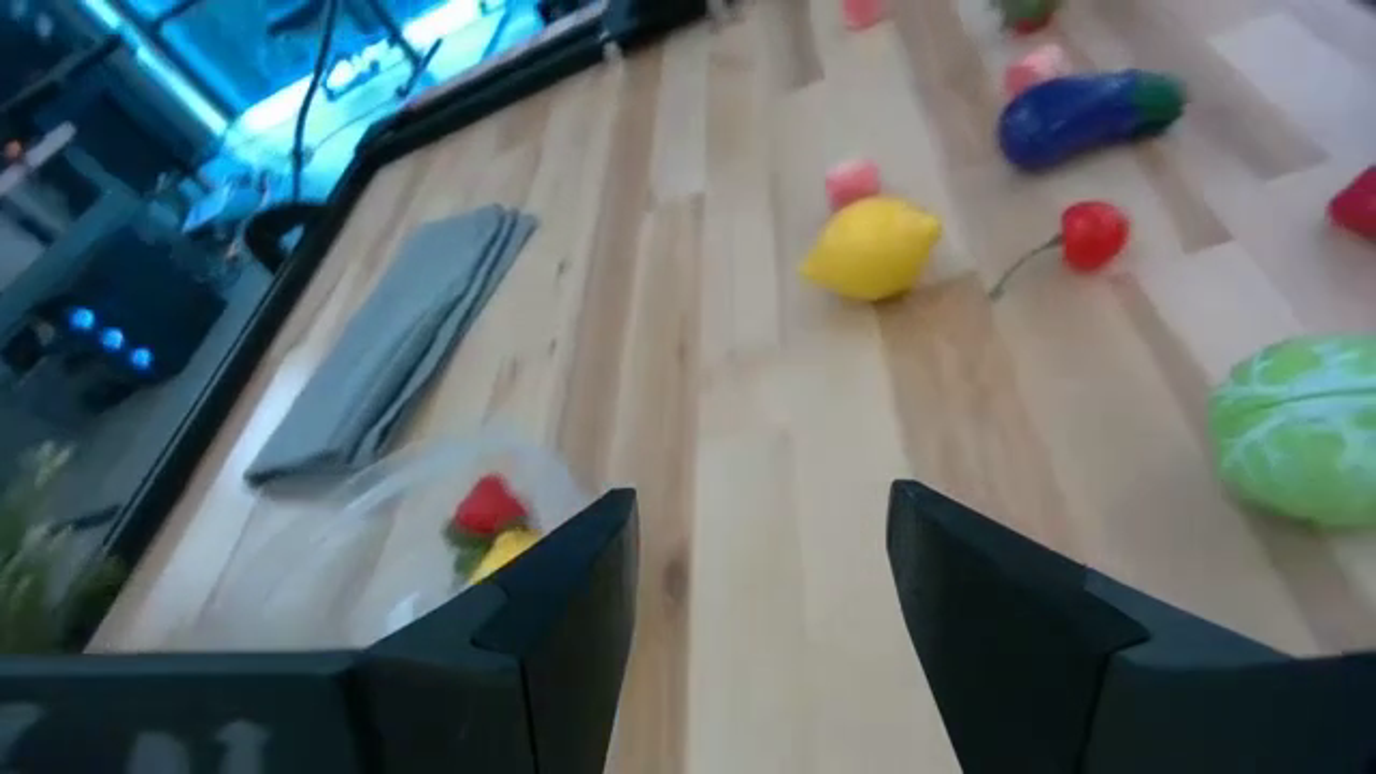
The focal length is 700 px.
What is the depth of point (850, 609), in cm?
23.7
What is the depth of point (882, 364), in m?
0.298
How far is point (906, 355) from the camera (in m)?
0.295
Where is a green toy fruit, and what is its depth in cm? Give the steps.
Pixel: (1293, 407)
Edge pixels: (1293, 340), (1293, 517)
Apparent size = 517 - 340 = 177 px
Real size ≈ 4.8 cm
Distance from the camera = focal length × real size / apparent size = 700 × 4.8 / 177 = 19.0 cm
